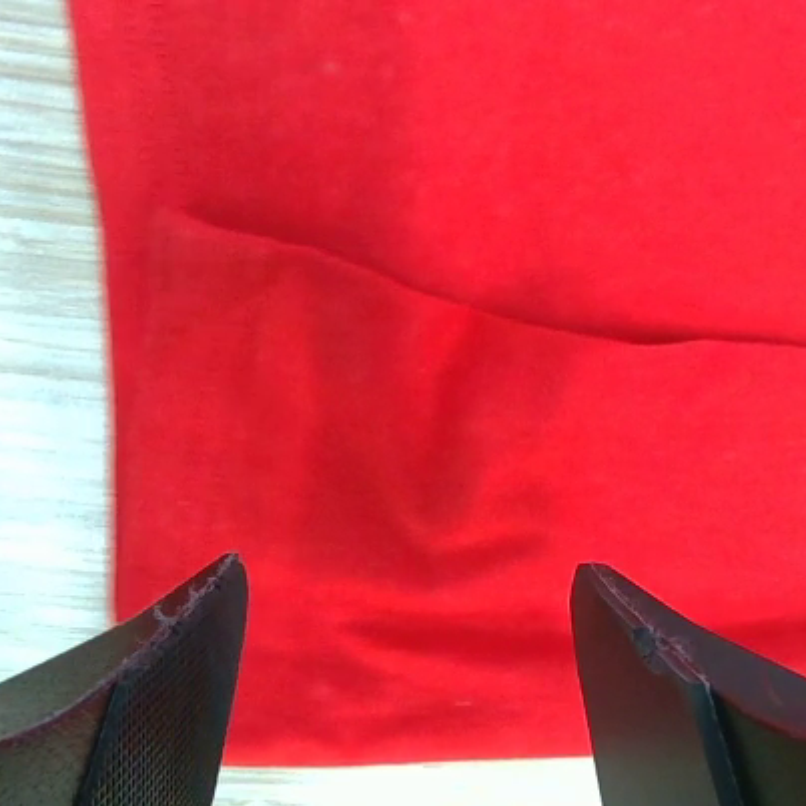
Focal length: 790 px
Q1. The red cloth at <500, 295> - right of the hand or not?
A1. yes

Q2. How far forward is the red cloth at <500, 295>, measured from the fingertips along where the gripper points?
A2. 7.3 cm

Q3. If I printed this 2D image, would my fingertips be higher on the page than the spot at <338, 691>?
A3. yes

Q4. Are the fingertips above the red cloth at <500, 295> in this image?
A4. no

